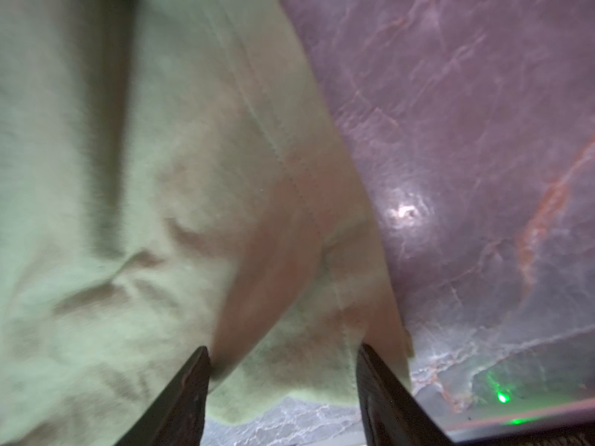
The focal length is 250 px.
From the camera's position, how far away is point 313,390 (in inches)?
4.32

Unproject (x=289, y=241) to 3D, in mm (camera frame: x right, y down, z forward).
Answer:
(-3, 7, 95)

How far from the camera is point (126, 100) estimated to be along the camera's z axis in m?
0.08

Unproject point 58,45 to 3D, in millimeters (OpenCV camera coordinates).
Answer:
(-69, -48, 66)

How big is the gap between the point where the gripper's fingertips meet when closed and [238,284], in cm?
3.0

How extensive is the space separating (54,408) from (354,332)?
15.1 cm

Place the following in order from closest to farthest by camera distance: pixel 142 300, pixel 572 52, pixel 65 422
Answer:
pixel 572 52 < pixel 142 300 < pixel 65 422

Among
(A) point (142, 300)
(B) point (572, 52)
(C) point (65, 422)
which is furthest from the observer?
(C) point (65, 422)

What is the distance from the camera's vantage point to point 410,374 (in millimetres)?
114

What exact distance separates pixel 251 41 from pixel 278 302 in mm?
86

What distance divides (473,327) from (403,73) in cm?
9.3

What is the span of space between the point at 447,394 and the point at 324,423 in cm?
6.0

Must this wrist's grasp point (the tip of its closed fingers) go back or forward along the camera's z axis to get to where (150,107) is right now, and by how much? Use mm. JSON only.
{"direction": "back", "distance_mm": 18}

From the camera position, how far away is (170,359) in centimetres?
10.8

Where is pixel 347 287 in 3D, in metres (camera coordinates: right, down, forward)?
(0.019, 0.023, 0.100)

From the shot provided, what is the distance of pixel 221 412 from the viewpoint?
11.5 centimetres

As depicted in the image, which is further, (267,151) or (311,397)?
(311,397)

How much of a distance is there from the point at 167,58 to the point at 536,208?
0.13 meters

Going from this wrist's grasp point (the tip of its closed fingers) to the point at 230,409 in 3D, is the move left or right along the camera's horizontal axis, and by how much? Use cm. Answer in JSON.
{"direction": "left", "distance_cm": 2.3}

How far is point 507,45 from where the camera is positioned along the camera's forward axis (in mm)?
75

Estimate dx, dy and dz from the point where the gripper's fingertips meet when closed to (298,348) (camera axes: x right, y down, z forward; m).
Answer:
(0.008, 0.000, 0.011)

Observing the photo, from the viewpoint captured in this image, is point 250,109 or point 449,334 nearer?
point 250,109

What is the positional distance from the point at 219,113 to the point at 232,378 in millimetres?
102

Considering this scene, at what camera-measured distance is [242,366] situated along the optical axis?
0.357 ft

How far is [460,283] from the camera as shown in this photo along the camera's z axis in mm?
99

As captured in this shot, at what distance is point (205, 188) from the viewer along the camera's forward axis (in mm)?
87
